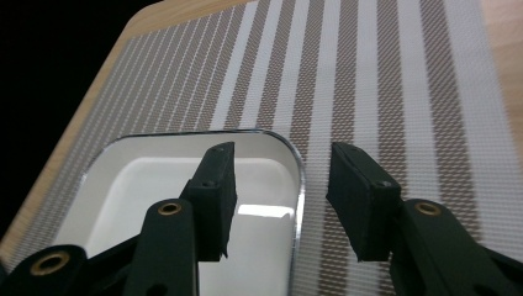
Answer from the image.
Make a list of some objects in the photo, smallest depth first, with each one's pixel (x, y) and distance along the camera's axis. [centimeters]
- striped woven placemat: [413, 85]; 13.2 cm
- white enamel tray: [114, 197]; 18.2 cm

